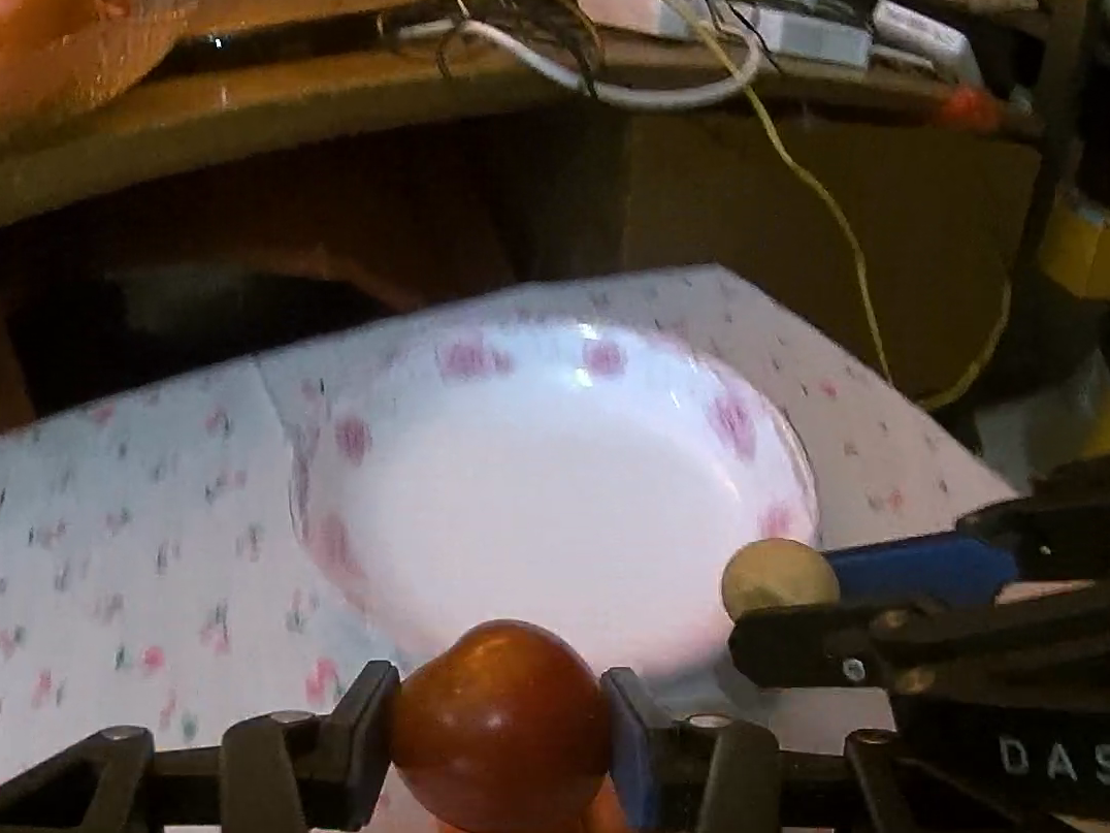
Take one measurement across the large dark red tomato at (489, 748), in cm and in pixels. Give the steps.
True span ≈ 3.9 cm
Edge pixels: (417, 800), (594, 674)
Apparent span = √((594 - 417)² + (800 - 674)²) = 217 px
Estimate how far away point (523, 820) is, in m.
0.127
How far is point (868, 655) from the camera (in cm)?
13.2
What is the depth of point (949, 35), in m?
0.512
